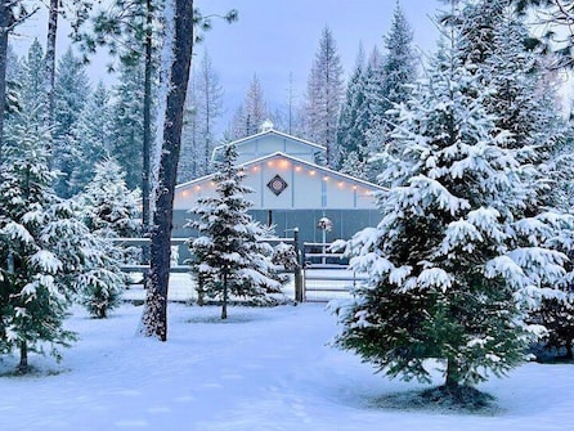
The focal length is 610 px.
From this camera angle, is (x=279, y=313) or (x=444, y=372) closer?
(x=444, y=372)

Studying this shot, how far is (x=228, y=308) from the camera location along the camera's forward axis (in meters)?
16.3

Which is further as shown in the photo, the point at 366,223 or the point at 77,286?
the point at 366,223

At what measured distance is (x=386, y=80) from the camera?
49.1 meters

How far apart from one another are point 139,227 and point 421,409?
60.9ft

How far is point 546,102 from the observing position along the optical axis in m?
13.2

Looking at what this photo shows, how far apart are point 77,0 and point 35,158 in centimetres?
357

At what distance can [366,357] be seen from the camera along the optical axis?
7.08 m

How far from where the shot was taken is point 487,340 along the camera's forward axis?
6813 mm

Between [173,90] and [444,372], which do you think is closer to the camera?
[444,372]

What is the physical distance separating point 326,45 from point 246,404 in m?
63.0

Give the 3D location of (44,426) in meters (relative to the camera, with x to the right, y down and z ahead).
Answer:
(-2.10, 1.83, 5.23)

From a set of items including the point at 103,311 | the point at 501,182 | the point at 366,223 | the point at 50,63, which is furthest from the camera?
the point at 366,223

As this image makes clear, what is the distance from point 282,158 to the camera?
31708mm

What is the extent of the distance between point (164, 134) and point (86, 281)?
2.83 metres

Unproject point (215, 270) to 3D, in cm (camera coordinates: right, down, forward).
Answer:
(-167, 129, 1423)

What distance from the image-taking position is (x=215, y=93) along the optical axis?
236 feet

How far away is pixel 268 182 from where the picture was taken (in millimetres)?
31852

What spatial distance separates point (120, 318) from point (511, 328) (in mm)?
9336

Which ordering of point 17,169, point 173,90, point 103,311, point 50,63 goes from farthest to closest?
point 50,63 > point 103,311 > point 173,90 > point 17,169

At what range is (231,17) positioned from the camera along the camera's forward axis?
1763 centimetres

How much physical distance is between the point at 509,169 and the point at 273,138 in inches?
1258

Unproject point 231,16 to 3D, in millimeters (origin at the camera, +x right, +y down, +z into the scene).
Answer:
(-1641, -5845, 17718)
